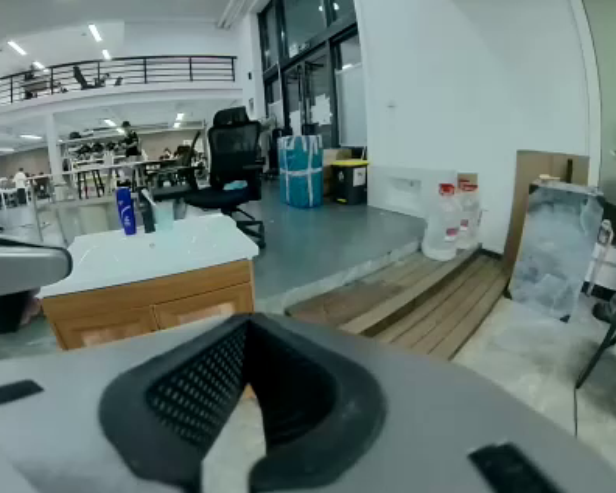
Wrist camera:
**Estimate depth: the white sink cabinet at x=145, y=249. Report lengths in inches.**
Close to 24.0 in.

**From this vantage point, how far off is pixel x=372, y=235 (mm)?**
2006 mm.

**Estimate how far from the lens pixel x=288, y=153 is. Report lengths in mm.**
I'd say 2664 mm.

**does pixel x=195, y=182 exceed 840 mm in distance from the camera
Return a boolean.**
True

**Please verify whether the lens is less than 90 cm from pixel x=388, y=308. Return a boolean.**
False

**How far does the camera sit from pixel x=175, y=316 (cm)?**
56.0 cm or so.

